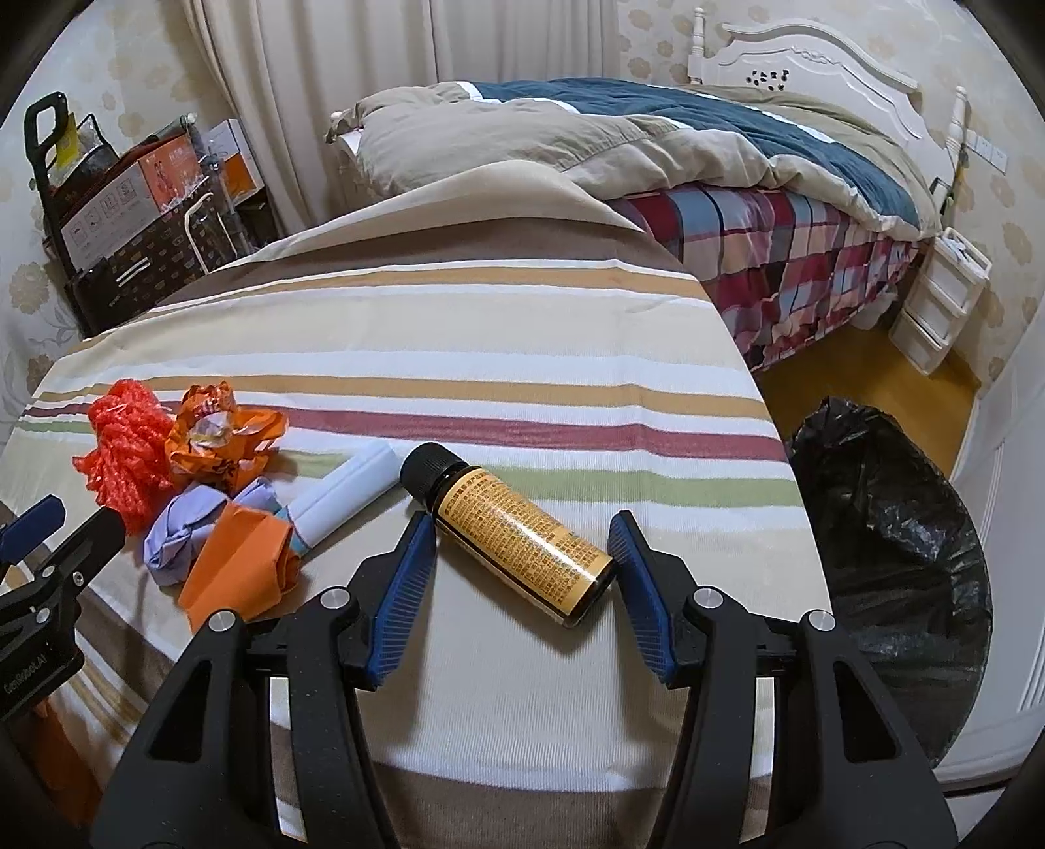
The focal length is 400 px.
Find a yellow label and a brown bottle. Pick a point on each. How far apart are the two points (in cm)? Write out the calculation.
Yellow label: pixel (509, 529), depth ≈ 10.4 cm
Brown bottle: pixel (539, 555), depth ≈ 10.0 cm
Difference in the image plane ≈ 1.0 cm
Depth difference = 10.4 - 10.0 = 0.4 cm
Total distance = √(difference in the image plane² + depth difference²) = √(1.0² + 0.4²) = 1.1 cm
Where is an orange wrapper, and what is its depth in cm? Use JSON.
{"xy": [219, 443], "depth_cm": 11.6}
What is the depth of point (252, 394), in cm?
17.1
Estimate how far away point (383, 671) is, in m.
0.064
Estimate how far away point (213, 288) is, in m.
0.250
